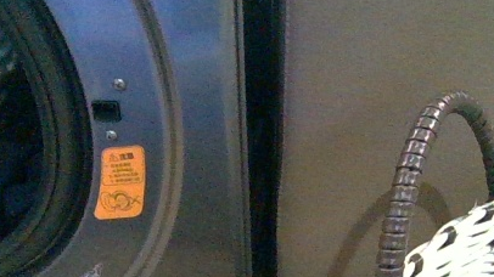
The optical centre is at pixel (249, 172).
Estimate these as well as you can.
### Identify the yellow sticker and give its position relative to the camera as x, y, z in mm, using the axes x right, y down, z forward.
(-88, -2, 339)

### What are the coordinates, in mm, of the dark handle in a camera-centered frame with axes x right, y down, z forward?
(59, 29, 199)

